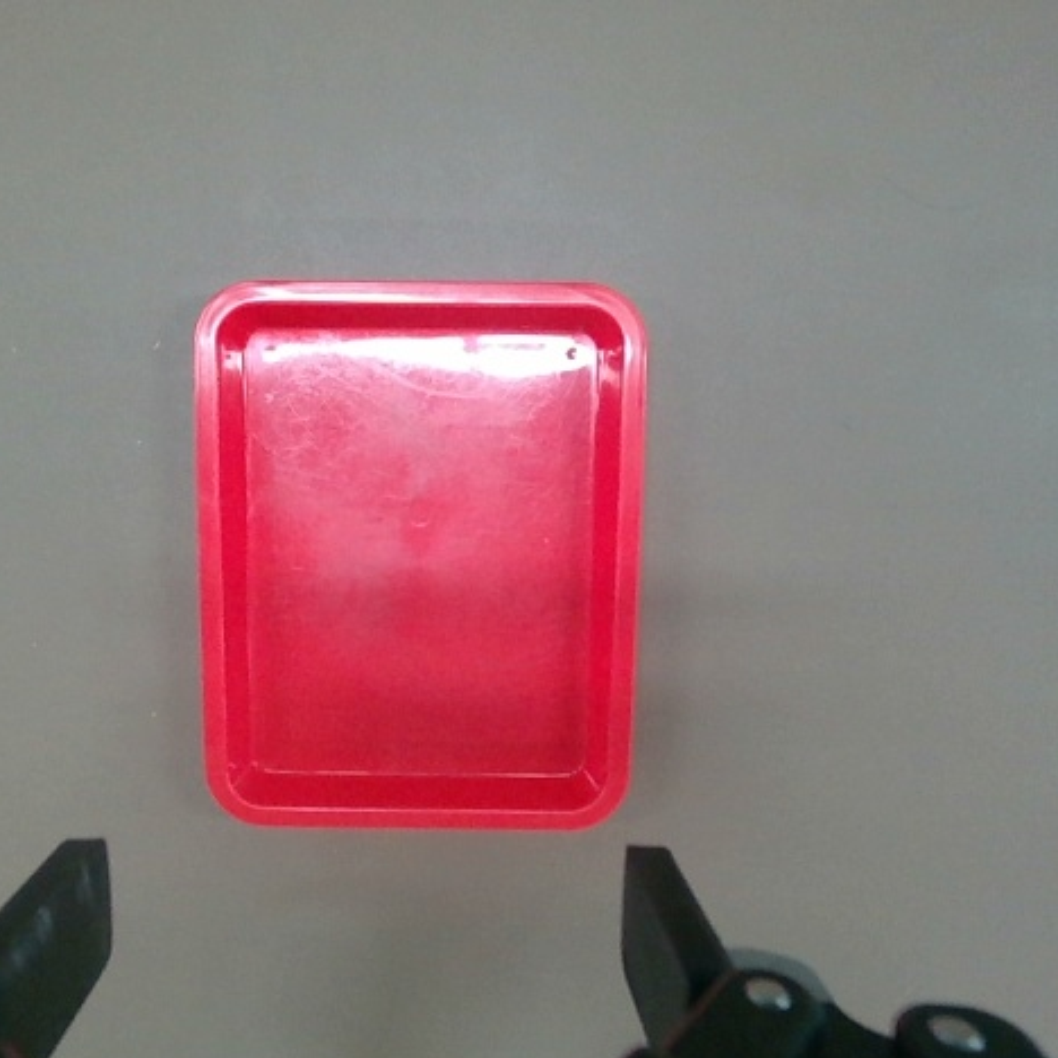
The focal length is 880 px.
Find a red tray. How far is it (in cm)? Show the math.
Position in the image: (419, 451)
Edges: (421, 283), (421, 826)
Size in pixels = 826 - 283 = 543 px
Real size ≈ 33.0 cm
Distance = focal length × real size / size in pixels = 880 × 33.0 / 543 = 53.5 cm
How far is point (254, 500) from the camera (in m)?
0.55
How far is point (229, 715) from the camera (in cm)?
54.5
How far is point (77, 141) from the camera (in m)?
0.53
